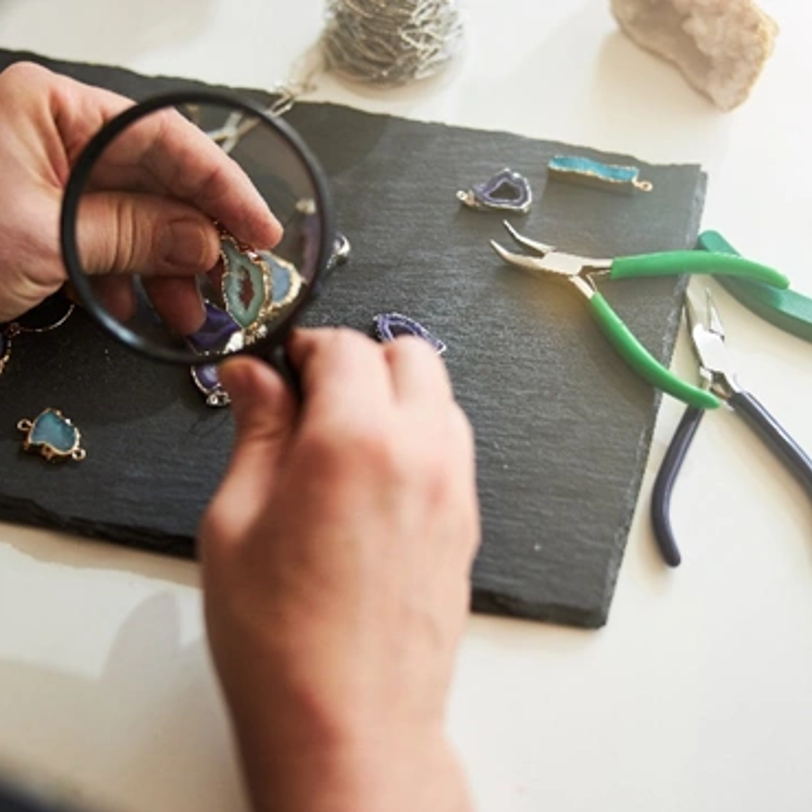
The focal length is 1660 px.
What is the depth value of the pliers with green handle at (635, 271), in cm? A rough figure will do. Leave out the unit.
60
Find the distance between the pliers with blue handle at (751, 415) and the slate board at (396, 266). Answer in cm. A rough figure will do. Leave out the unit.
14
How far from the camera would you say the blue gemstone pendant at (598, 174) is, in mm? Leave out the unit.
634
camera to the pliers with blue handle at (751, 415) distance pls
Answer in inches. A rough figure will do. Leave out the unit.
23
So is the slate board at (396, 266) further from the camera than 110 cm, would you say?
no
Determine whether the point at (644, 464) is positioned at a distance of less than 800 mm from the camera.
yes
